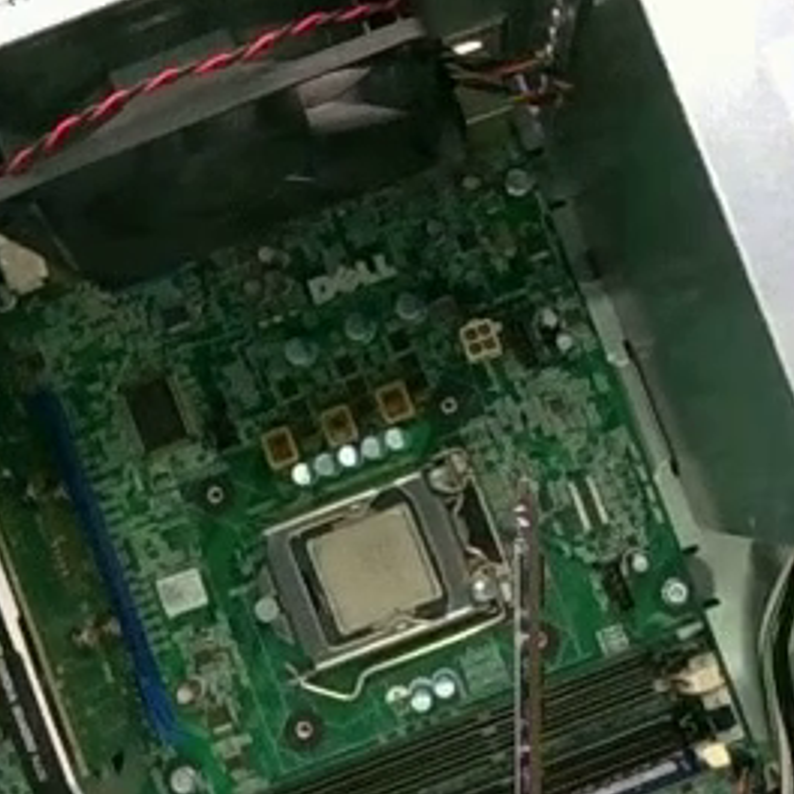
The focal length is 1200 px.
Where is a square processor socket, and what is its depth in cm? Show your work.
Position in the image: (377, 572)
Endpoints: (283, 610), (491, 525)
Apparent size = sqrt((491 - 283)^2 + (610 - 525)^2) = 225 px
True size: about 6.6 cm
Distance = focal length * true size / apparent size = 1200 * 6.6 / 225 = 35.2 cm
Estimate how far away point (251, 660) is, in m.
0.356
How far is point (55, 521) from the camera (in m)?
0.323
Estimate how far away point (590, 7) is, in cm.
25.6
